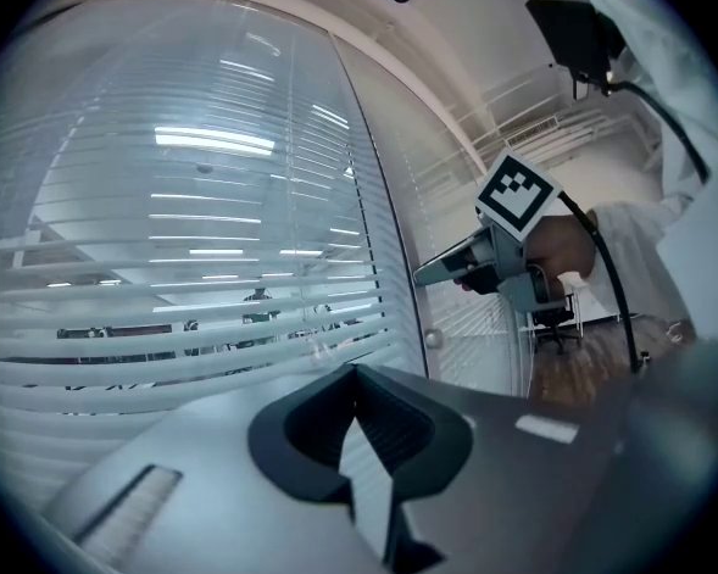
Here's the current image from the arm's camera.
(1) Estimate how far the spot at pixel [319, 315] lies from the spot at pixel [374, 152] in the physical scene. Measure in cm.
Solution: 30.6
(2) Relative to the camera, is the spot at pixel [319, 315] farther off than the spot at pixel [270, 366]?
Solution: Yep.
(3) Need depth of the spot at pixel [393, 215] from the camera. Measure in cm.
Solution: 27.9
